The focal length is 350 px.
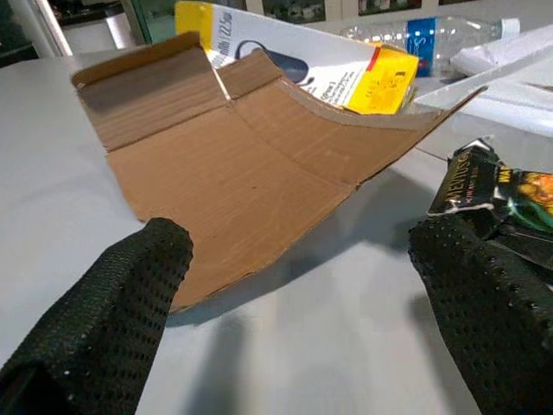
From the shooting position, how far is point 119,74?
24.9 cm

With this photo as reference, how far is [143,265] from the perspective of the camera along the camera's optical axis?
0.244 ft

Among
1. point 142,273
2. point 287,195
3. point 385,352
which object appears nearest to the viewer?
point 142,273

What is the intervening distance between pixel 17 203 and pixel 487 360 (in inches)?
11.91

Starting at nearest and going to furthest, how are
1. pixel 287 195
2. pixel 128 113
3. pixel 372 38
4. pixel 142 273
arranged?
pixel 142 273
pixel 287 195
pixel 128 113
pixel 372 38

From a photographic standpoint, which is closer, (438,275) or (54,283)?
(438,275)

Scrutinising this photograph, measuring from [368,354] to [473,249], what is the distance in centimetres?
6.6

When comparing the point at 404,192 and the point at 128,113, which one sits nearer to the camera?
the point at 404,192

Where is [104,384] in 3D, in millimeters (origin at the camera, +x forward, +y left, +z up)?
(61, 30, -32)

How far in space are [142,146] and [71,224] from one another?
0.234ft

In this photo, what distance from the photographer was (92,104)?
247mm

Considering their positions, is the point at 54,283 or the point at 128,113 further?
the point at 128,113

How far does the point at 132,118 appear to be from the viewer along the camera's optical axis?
0.256 meters

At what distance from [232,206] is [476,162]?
117mm

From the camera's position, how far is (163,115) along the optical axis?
0.262 m

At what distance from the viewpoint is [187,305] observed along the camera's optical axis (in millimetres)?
140

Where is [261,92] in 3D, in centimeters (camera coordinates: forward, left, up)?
(27.1, 1.0, 8.5)

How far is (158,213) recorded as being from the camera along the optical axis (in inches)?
8.15

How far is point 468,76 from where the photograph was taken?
27.4 centimetres

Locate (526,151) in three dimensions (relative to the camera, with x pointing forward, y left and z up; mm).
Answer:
(160, -116, 23)

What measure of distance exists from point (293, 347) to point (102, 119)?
0.209 metres

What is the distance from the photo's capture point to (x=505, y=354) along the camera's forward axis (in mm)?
65
